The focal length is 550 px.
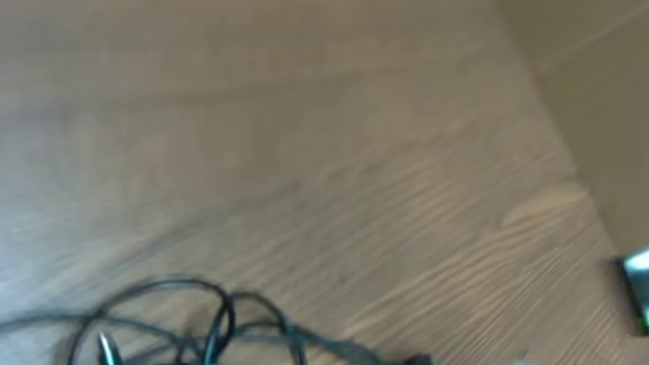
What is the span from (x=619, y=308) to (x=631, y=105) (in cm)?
27.3

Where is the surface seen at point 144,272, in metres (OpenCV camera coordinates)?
(-0.113, 0.057, 0.350)

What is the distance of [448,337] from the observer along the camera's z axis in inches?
19.37

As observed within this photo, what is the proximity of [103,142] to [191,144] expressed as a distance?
0.062m

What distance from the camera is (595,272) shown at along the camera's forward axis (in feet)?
2.321

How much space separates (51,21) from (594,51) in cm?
65.9

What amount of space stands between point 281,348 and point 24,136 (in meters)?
0.214

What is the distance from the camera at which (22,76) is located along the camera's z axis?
353 millimetres

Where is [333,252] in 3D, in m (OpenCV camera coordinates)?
(0.008, 0.058, 0.449)

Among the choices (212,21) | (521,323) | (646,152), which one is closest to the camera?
(212,21)

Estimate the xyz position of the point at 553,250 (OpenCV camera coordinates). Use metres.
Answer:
(0.283, 0.085, 0.661)

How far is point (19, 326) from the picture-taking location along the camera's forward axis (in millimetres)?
299

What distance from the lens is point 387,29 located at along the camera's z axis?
0.616 metres

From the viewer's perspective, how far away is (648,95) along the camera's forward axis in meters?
0.702

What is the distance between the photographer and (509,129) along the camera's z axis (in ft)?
2.304

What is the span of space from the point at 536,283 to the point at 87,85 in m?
0.498

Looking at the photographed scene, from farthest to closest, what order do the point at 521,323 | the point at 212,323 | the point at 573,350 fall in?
the point at 573,350, the point at 521,323, the point at 212,323

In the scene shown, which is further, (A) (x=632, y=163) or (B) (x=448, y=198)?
(A) (x=632, y=163)

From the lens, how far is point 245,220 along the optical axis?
16.13 inches

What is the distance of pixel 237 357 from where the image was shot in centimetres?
36.5

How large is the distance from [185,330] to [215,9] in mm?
267

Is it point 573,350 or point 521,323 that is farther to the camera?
point 573,350

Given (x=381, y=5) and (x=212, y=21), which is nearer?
(x=212, y=21)
